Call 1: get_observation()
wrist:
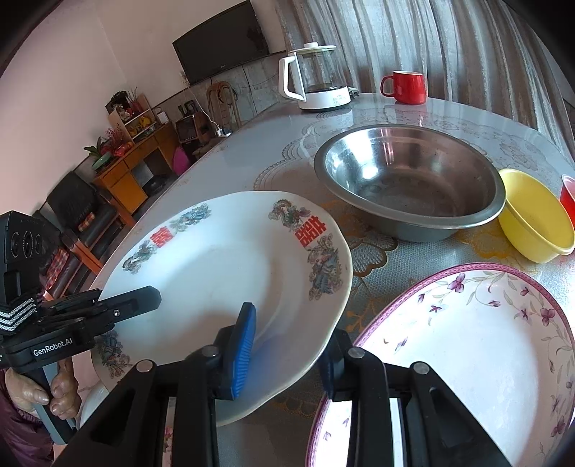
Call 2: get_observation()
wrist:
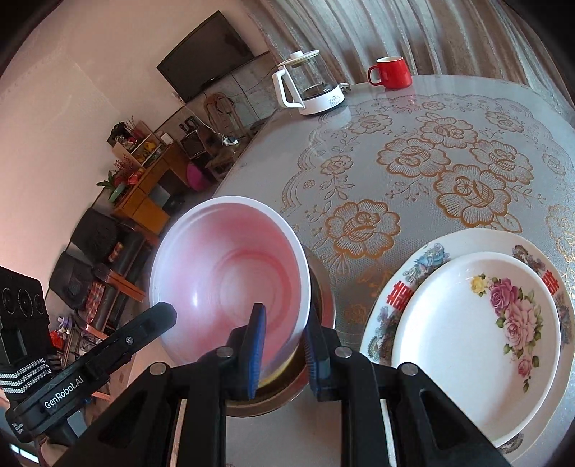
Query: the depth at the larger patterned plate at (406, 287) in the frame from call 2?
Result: 14.8 cm or so.
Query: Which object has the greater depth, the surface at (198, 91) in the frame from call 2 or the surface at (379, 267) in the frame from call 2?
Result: Farther: the surface at (198, 91) in the frame from call 2
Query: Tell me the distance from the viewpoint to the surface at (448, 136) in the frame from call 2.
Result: Approximately 24.9 cm.
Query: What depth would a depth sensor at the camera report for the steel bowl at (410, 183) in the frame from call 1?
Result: Around 19.6 cm.
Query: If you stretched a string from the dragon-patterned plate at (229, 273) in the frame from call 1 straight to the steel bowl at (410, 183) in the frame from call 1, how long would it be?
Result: It comes to 19.8 cm.
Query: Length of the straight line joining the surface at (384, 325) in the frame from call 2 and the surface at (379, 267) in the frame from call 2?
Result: Best guess: 8.0 cm.
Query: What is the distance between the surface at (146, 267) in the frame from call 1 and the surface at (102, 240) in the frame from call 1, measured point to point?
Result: Straight line: 260.5 cm.
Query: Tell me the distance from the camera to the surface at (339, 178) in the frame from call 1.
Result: The depth is 18.6 cm.
